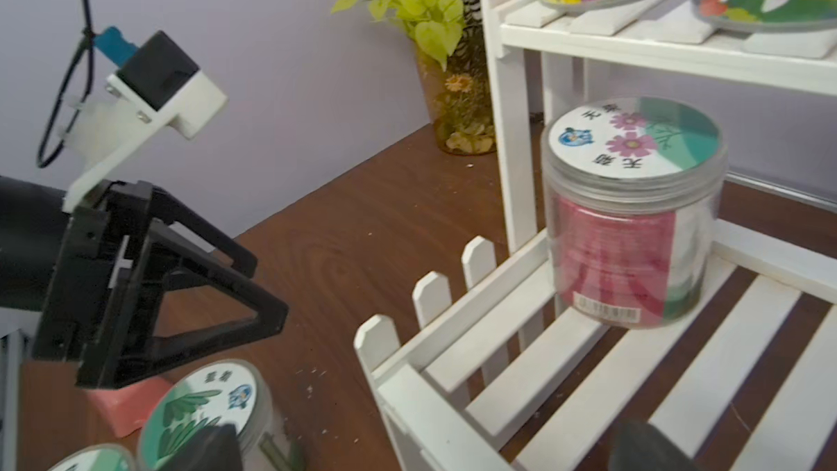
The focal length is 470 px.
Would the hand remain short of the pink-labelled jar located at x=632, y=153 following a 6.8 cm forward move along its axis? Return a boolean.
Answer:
True
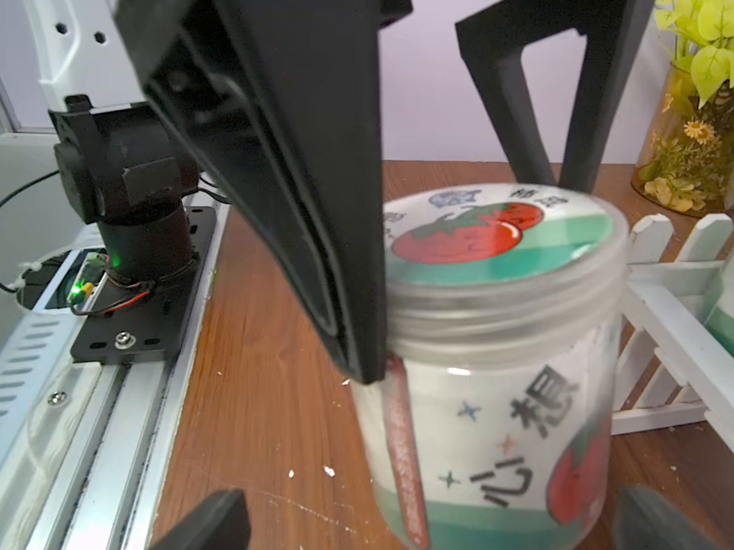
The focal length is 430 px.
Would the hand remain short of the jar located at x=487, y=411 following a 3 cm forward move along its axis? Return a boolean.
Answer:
False
